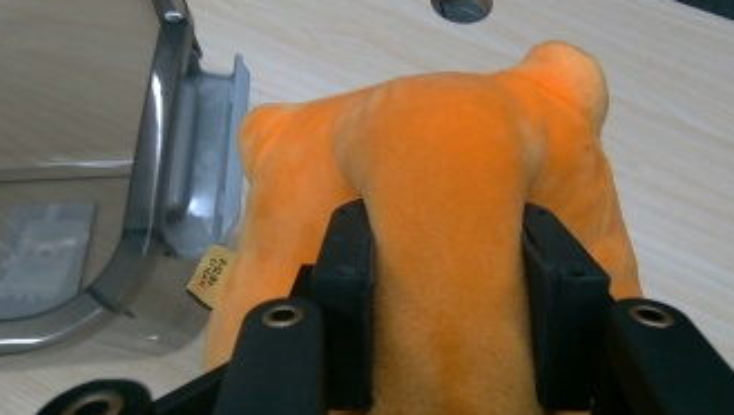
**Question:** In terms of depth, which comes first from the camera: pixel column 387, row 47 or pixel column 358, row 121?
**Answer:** pixel column 358, row 121

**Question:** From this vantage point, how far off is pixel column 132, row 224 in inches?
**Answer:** 6.3 inches

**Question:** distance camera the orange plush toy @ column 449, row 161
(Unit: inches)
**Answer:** 3.5 inches

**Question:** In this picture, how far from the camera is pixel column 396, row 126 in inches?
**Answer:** 3.7 inches

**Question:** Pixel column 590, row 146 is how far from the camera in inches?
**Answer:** 4.7 inches

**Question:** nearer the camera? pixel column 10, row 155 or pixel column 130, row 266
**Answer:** pixel column 130, row 266

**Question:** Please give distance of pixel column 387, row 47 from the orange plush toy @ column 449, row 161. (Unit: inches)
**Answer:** 11.7 inches

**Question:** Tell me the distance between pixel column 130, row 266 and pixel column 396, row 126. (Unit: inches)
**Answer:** 4.2 inches

